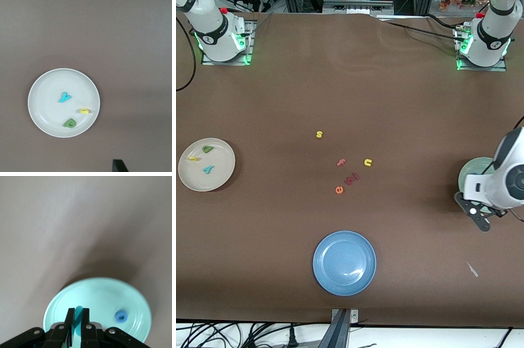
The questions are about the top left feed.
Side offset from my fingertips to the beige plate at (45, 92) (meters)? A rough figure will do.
left by 0.05 m
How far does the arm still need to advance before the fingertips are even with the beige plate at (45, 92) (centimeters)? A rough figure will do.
39 cm
